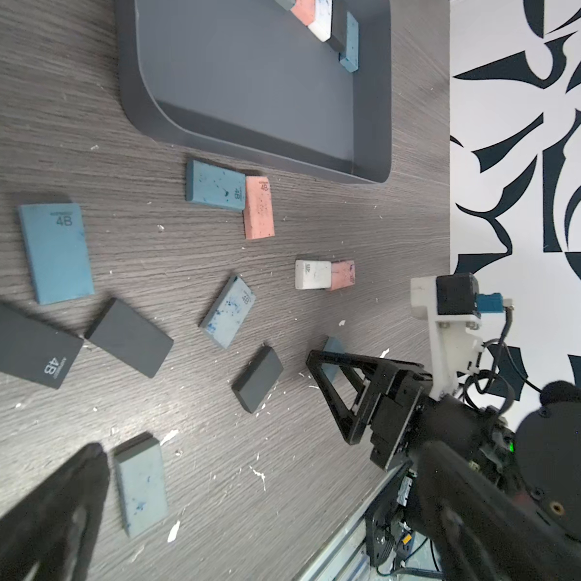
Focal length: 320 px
Turn this photo upside down. Is the pale blue eraser then to the right or left of the gripper? Answer in JSON. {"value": "right"}
To put the pale blue eraser dead centre, is aiming the camera a bit more to the left the correct fix? Answer in JSON. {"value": "yes"}
